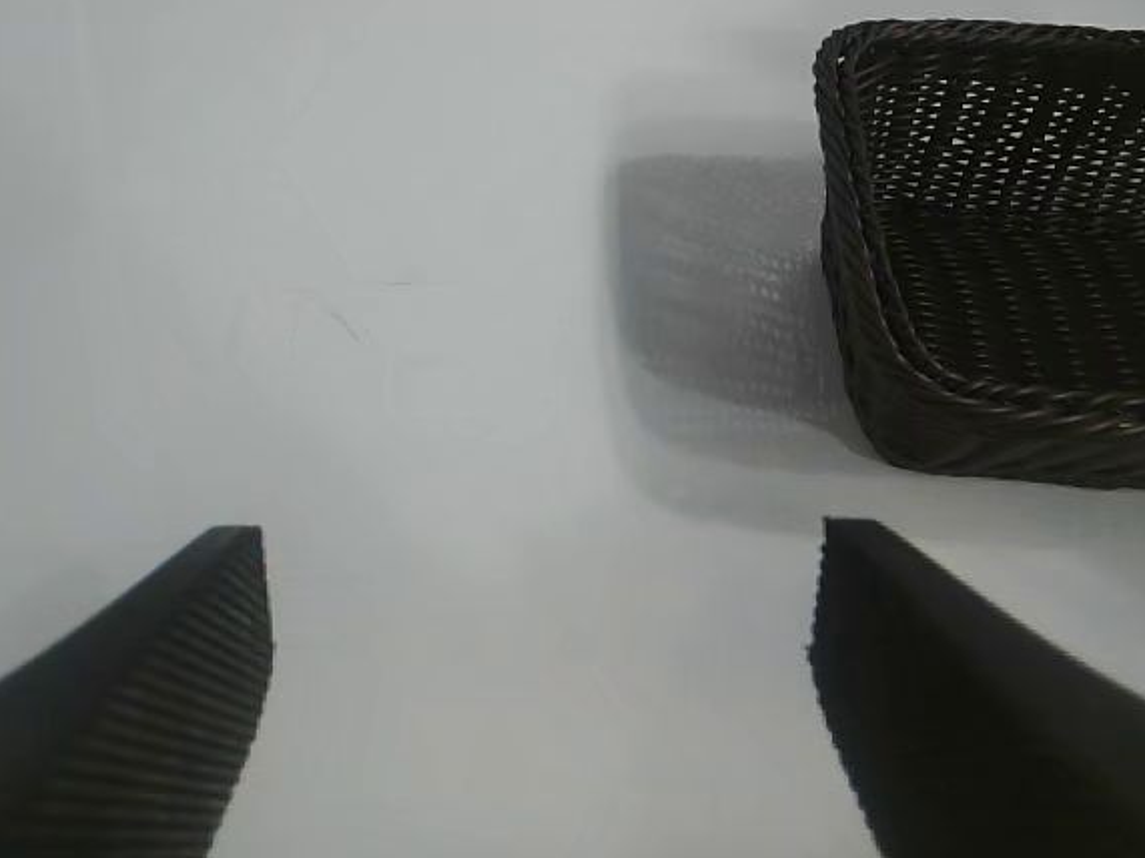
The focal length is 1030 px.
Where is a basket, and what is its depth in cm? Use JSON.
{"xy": [1001, 235], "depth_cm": 48.5}
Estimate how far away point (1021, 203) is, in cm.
49.0
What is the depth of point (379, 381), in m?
0.426
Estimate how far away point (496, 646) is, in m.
0.359
